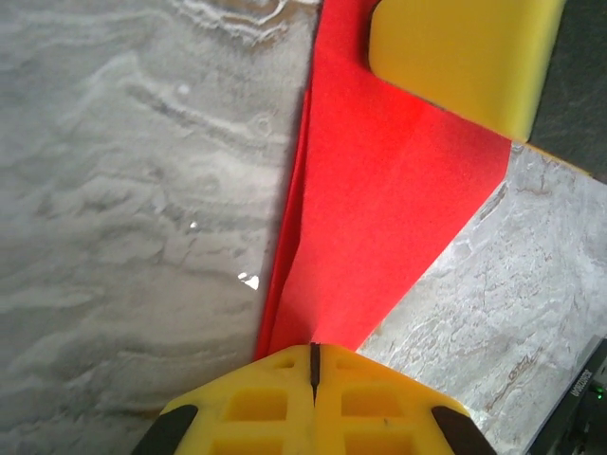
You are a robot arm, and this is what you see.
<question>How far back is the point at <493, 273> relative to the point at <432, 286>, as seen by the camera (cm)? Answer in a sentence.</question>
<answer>It's 3.3 cm deeper.</answer>
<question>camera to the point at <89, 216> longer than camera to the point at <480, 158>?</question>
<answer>Nope.</answer>
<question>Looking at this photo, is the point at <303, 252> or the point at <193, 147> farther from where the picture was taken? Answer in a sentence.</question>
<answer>I'd go with the point at <303, 252>.</answer>
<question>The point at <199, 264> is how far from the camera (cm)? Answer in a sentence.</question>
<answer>Its depth is about 7.2 cm.</answer>
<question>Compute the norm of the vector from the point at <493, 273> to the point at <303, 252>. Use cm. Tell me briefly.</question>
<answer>Approximately 11.5 cm.</answer>
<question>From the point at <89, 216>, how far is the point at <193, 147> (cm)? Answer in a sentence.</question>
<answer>It comes to 2.1 cm.</answer>
